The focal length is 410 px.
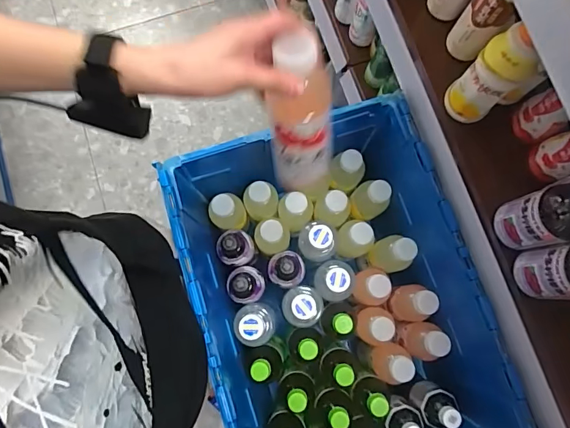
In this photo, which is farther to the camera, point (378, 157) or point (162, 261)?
point (378, 157)

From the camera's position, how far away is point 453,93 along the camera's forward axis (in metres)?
0.614

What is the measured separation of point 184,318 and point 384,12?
2.038 feet

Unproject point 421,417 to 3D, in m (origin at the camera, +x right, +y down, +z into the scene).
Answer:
(0.228, 0.341, 0.692)

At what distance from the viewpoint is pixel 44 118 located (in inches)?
56.66

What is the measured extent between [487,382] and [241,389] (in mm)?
401

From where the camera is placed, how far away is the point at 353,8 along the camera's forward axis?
931 mm

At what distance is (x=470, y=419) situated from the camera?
0.700 m

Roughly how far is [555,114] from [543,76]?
0.183 feet

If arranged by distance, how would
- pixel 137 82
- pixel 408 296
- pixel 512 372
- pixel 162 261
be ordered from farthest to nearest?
pixel 408 296 > pixel 512 372 > pixel 162 261 > pixel 137 82

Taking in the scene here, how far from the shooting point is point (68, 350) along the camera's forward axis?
29.4cm

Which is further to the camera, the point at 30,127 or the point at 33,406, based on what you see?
the point at 30,127

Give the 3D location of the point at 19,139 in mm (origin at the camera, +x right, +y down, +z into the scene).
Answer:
(-927, -261, 1446)

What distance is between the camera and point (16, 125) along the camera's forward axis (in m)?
1.459

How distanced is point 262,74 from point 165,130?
3.787 feet

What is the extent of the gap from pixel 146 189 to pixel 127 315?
112.7cm

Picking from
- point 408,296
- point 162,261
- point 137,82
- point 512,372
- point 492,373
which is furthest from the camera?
point 408,296

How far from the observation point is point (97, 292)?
1.094 ft

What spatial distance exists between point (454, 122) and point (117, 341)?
58.0 centimetres

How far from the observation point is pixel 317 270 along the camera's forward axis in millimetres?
713

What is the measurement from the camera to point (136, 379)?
346 mm

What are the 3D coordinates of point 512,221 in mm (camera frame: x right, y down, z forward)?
(300, 10, 546)

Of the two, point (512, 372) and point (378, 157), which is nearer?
point (512, 372)
